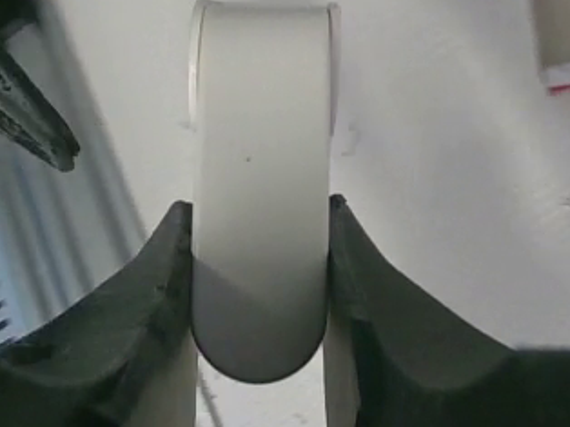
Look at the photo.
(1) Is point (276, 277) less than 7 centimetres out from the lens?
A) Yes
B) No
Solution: B
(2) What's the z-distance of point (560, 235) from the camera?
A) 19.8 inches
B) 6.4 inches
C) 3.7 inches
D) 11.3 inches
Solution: D
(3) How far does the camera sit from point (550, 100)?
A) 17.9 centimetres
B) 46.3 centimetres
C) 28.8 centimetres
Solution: C
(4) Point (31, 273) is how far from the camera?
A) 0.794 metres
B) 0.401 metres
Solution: B
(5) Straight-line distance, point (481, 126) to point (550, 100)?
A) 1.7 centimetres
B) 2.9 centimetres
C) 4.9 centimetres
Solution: B
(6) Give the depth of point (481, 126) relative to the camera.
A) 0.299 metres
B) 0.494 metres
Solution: A
